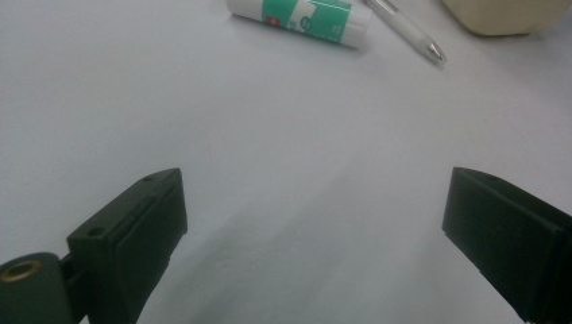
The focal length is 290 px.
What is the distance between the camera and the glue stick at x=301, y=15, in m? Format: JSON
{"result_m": 0.192}
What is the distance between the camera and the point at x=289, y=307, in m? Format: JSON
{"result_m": 0.117}
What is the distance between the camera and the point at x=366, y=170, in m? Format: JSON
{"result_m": 0.155}
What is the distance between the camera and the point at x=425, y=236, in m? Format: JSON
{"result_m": 0.139}
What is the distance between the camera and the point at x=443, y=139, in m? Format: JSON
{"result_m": 0.173}
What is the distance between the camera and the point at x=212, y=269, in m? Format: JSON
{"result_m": 0.121}
